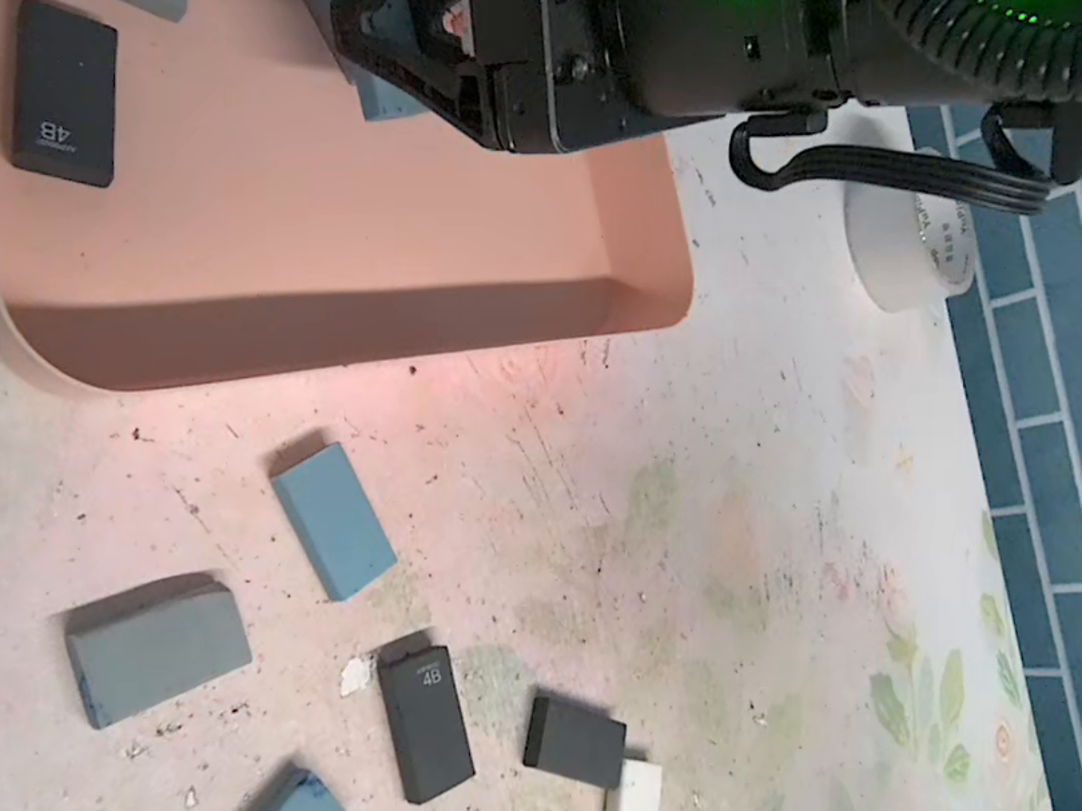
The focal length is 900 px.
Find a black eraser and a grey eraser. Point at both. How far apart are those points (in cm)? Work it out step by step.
Black eraser: pixel (68, 47), depth ≈ 26.1 cm
Grey eraser: pixel (148, 643), depth ≈ 25.2 cm
Difference across the image ≈ 16.3 cm
Depth difference = 26.1 - 25.2 = 0.9 cm
Distance = √(difference across the image² + depth difference²) = √(16.3² + 0.9²) = 16.3 cm
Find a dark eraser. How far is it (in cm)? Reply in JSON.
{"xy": [576, 743], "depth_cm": 35.6}
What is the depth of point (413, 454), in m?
0.33
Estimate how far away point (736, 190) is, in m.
0.51
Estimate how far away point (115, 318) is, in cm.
26.5
